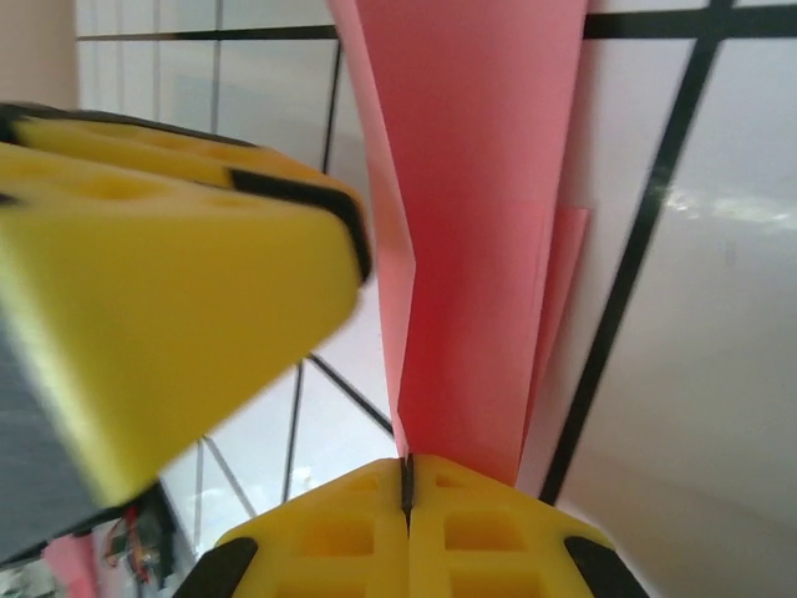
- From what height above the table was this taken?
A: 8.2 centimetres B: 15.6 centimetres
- A
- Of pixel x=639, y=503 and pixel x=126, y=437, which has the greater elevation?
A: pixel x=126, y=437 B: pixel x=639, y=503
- A
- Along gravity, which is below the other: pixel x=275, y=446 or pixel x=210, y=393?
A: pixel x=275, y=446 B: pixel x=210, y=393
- A
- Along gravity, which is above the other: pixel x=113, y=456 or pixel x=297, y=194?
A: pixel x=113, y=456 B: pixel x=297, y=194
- A
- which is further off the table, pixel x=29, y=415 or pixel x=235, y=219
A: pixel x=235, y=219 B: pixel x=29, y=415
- B
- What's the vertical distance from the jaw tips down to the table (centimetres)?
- 2.5 centimetres.
